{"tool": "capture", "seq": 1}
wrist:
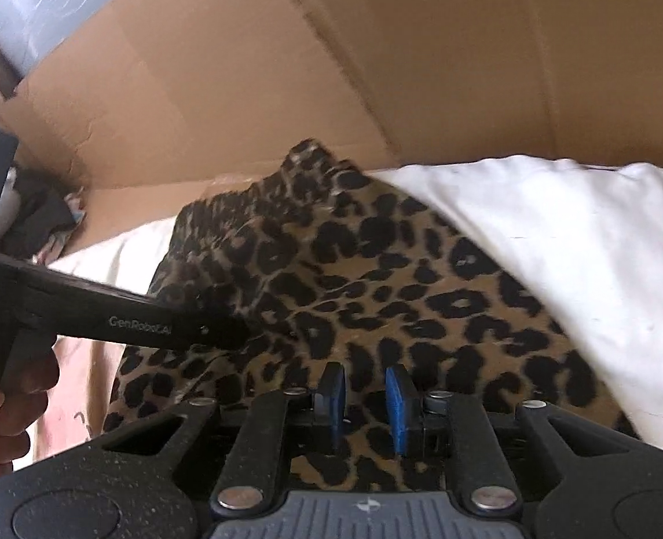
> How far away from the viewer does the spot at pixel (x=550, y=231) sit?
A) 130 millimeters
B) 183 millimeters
B
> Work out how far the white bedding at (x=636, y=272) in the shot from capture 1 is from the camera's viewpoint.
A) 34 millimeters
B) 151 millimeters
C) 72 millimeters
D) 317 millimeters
B
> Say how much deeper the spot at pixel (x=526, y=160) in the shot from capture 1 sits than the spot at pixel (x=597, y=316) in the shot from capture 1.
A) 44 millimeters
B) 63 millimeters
B
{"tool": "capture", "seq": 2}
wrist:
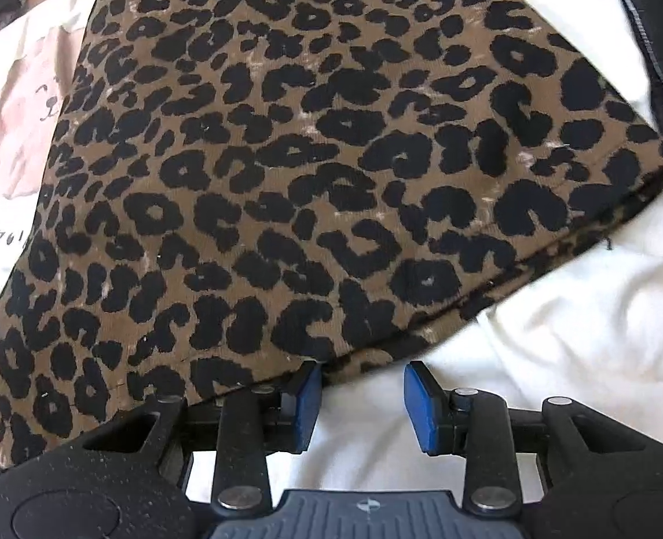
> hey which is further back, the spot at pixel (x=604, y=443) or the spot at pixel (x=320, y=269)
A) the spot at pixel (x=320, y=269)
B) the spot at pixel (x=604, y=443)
A
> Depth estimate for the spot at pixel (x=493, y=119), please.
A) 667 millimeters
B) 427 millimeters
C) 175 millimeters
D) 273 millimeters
C
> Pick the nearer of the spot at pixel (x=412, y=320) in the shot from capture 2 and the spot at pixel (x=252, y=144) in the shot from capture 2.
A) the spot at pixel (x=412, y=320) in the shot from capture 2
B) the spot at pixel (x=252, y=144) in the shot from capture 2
A
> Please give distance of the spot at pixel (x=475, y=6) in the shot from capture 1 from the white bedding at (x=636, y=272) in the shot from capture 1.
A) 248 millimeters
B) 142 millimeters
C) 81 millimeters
B
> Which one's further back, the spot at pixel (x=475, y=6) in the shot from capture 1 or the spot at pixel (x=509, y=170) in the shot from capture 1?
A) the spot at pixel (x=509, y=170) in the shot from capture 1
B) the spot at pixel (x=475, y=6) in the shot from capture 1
A
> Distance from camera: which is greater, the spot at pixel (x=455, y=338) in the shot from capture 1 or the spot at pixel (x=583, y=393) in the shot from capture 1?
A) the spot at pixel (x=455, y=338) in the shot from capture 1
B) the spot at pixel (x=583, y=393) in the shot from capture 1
A
